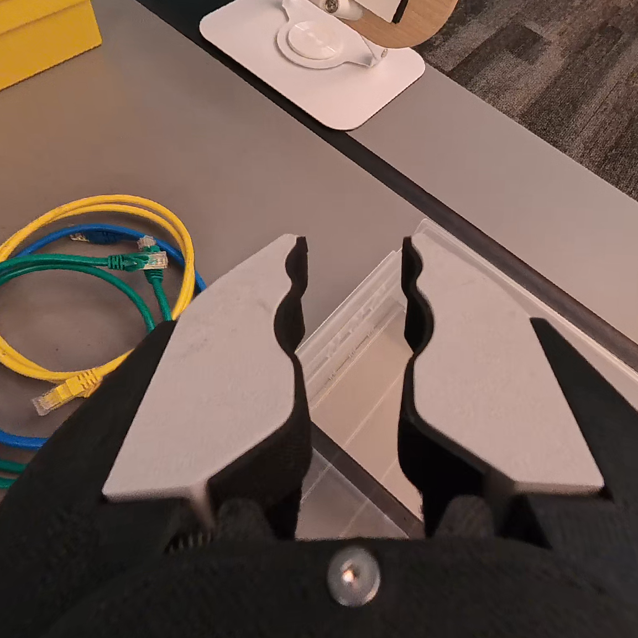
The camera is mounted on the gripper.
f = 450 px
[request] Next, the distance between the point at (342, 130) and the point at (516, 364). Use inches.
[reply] 16 in
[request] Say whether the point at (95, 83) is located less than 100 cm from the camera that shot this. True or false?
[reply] true
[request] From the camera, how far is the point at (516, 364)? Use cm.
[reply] 8 cm
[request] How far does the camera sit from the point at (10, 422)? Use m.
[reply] 0.33 m
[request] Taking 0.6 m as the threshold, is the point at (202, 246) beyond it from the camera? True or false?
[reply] false
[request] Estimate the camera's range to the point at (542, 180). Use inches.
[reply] 17 in
